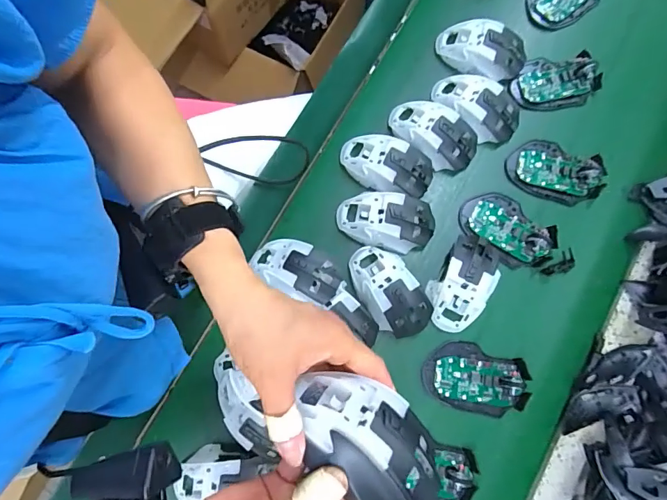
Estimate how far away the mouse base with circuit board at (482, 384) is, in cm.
49.1
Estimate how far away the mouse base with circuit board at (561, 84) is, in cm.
57.5
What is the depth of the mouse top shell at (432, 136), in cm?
55.0
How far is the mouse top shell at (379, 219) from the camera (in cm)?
52.4
